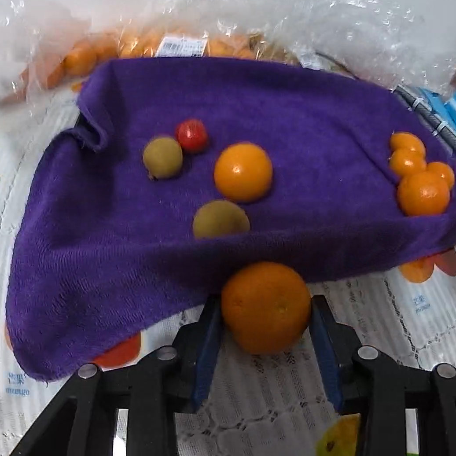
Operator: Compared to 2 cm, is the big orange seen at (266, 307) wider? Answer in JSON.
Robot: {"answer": true}
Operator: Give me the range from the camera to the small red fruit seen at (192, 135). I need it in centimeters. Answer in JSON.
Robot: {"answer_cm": 16.3}
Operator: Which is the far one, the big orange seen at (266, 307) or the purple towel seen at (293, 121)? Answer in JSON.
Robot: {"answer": "purple towel"}
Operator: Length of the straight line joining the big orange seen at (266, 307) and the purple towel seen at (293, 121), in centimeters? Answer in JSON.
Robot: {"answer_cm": 18.7}
